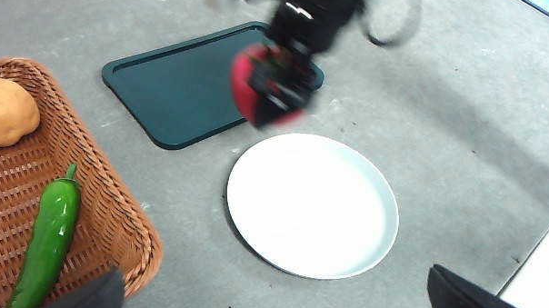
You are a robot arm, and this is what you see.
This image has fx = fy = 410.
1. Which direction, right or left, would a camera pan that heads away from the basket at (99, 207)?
right
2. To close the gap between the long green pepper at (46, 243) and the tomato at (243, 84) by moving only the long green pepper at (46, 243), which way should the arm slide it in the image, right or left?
right
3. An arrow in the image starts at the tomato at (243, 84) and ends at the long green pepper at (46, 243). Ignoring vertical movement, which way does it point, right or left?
left
